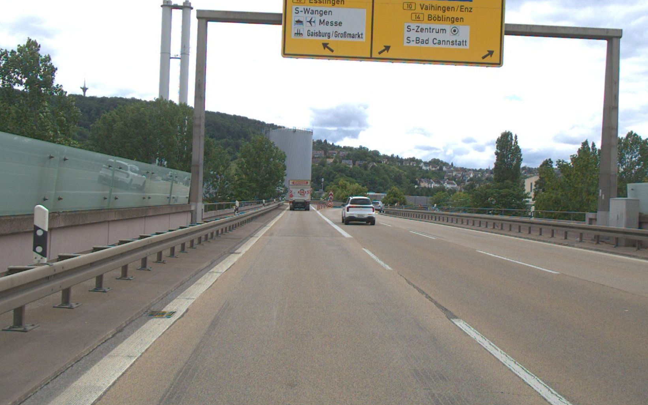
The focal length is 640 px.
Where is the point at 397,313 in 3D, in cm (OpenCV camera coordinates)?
(98, 141, 852)

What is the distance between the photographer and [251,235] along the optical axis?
25.9m

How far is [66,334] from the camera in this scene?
646 cm

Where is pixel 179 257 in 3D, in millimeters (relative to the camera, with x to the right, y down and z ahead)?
(-3298, 1185, 14563)

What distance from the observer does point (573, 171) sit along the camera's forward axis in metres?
31.3

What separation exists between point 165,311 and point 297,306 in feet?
5.95

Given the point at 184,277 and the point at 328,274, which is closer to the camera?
the point at 184,277

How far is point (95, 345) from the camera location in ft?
20.3

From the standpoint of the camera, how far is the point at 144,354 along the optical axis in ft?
19.8

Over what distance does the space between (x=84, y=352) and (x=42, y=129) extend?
24243 mm

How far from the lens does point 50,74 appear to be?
25.8 meters

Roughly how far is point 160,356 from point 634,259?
49.1 ft

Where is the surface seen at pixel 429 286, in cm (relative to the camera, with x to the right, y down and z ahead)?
(184, 139, 1117)

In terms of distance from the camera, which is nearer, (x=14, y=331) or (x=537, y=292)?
(x=14, y=331)

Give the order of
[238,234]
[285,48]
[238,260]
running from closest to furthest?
[238,260]
[285,48]
[238,234]

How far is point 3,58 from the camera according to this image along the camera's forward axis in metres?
27.0

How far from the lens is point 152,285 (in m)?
10.2

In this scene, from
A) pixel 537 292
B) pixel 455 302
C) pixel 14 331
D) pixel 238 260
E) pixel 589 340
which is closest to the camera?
pixel 14 331

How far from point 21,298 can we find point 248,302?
3972 millimetres

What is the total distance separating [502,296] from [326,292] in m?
2.80

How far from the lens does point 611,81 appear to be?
23518 millimetres

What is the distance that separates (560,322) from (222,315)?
167 inches

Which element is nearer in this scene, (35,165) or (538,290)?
(35,165)
